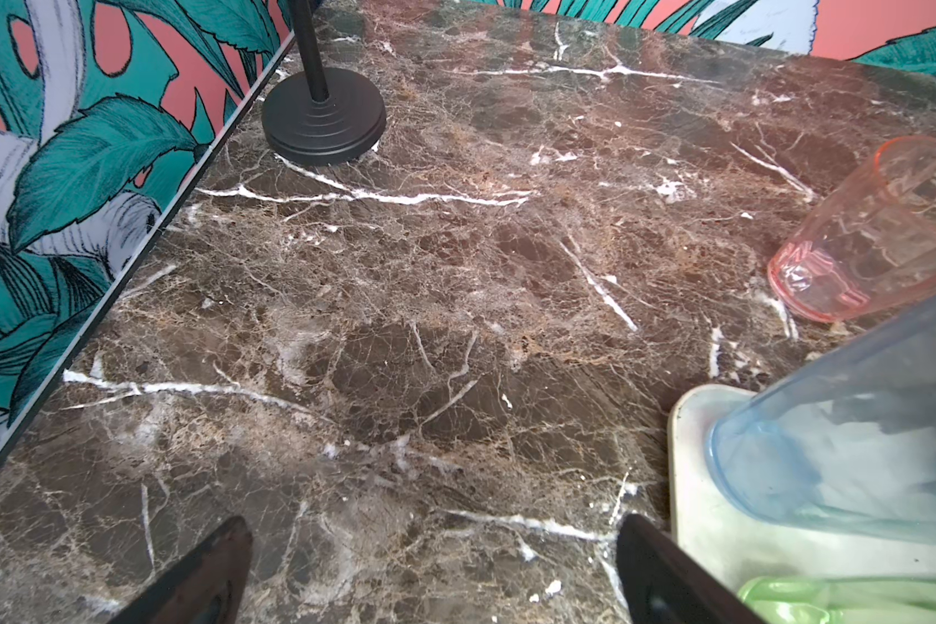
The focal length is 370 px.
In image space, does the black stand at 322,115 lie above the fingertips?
Yes.
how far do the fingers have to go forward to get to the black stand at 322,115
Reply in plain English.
Along the tool axis, the black stand at 322,115 sits beyond the tool tip by 316 mm.
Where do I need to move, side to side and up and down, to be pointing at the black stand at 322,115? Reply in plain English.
Lining up the fingers on the black stand at 322,115 means moving them 91 mm left and 91 mm up.
